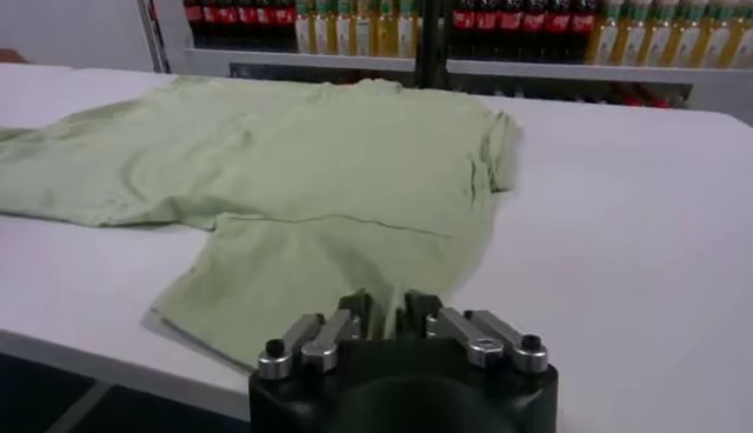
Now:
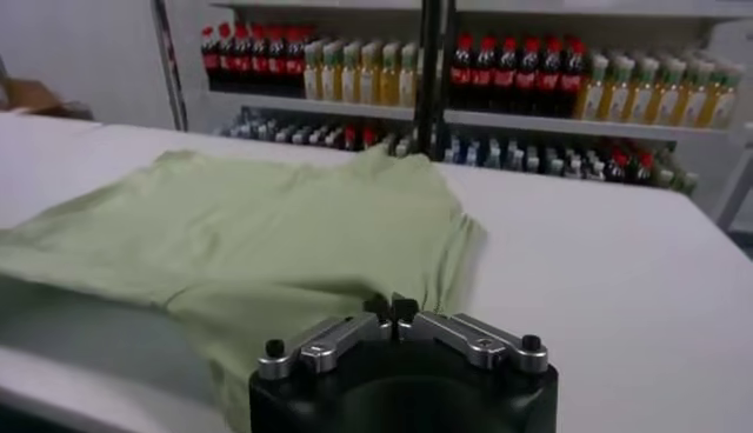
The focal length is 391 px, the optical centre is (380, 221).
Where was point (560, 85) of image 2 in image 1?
[572, 26]
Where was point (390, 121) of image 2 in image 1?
[389, 73]
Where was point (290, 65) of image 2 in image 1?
[279, 14]
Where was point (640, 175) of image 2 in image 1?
hidden
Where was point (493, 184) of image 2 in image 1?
[515, 110]
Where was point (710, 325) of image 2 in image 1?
out of view
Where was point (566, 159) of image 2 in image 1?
hidden
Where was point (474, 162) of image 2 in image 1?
hidden
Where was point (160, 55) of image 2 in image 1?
[139, 15]
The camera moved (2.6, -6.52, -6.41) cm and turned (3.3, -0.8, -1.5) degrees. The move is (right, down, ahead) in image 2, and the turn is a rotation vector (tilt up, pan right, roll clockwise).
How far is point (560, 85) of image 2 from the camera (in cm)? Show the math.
Match in image 1: (572, 26)
Lens distortion: small
Corrected for the turn = (572, 26) rotated by (-3.3, 0.8, 1.5) degrees = (578, 57)
Disparity in y = 57 − 85 = -28 px
Pixels from centre = 57 − 221 = -164 px
Depth = (focal length × move down − pixels from centre × move ahead) / disparity = (391 × (-6.52) − (-164) × (-6.41)) / (-28) = (-2549.32 − 1051.24) / (-28) = -3600.56 / (-28) = 128.6 cm
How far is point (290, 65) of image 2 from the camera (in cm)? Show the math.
Match in image 1: (279, 14)
Lens distortion: small
Corrected for the turn = (279, 14) rotated by (-3.3, 0.8, 1.5) degrees = (293, 40)
Disparity in y = 40 − 65 = -25 px
Pixels from centre = 40 − 221 = -181 px
Depth = (focal length × move down − pixels from centre × move ahead) / disparity = (391 × (-6.52) − (-181) × (-6.41)) / (-25) = (-2549.32 − 1160.21) / (-25) = -3709.53 / (-25) = 148.4 cm
